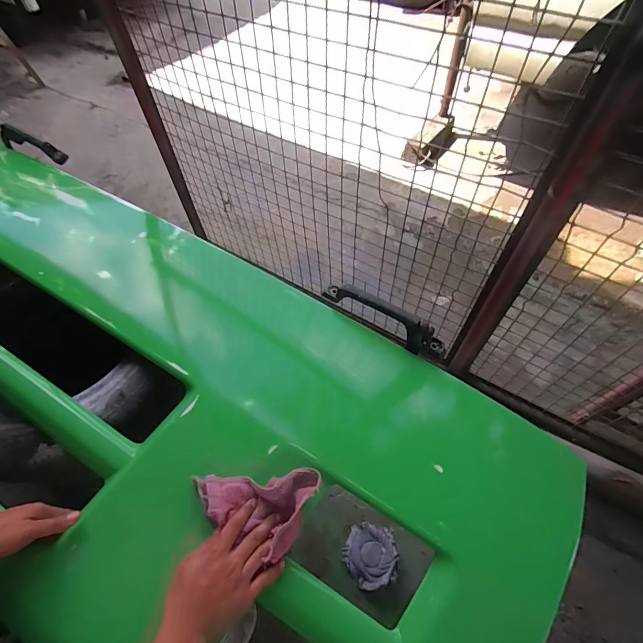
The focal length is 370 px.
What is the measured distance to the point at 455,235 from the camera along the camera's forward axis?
3.057 feet

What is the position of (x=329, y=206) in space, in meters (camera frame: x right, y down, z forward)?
(0.025, -0.349, 1.126)

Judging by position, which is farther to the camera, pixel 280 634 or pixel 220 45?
pixel 280 634

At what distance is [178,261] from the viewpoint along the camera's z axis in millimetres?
1384

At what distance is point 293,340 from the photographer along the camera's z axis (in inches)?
56.79

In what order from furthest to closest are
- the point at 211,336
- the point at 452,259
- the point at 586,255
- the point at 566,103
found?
1. the point at 211,336
2. the point at 452,259
3. the point at 586,255
4. the point at 566,103

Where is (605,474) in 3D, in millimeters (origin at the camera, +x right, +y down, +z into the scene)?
(829, 447, 1082)

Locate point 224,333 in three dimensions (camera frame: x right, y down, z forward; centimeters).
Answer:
(-39.1, 4.7, 149.9)

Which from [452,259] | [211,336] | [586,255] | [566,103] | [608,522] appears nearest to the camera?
[566,103]

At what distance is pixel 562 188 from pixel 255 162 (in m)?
0.834

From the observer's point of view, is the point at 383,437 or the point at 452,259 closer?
the point at 452,259

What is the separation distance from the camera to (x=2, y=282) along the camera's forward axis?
78.5 centimetres

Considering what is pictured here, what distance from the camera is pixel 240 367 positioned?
152.1 cm

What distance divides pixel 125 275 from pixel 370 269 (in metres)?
0.958

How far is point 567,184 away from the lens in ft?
2.340

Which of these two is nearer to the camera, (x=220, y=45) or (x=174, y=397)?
(x=174, y=397)

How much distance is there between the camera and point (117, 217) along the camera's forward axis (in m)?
1.170

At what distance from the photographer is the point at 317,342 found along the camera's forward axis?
141.6 cm

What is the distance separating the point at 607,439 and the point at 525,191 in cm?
90.0

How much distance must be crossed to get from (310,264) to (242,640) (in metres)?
1.152

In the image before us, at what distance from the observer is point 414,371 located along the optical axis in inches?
50.93

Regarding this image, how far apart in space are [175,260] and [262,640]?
1233 mm

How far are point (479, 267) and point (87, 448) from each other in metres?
0.950
